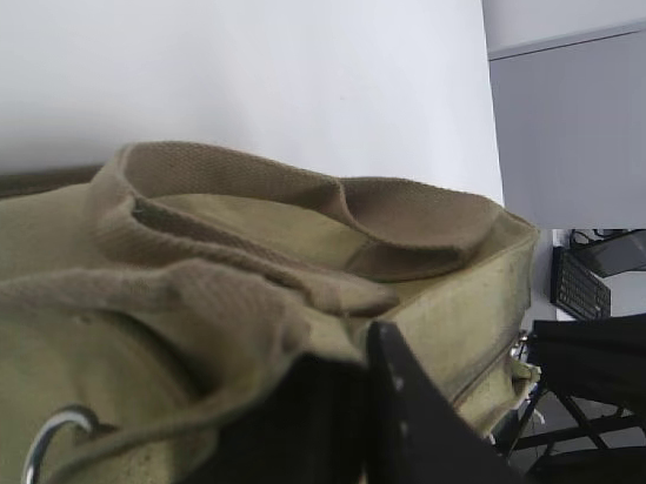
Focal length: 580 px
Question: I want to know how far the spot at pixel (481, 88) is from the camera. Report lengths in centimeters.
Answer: 47.3 cm

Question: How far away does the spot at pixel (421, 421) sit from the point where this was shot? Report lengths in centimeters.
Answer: 8.2 cm

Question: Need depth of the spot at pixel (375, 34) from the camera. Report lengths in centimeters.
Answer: 35.9 cm

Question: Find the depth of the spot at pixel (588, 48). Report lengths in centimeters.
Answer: 63.3 cm

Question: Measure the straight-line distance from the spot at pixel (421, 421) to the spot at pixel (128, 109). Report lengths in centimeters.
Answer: 20.9 cm

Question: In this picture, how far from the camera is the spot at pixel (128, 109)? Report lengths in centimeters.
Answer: 24.8 cm

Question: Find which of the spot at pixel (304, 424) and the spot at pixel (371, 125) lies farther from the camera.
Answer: the spot at pixel (371, 125)

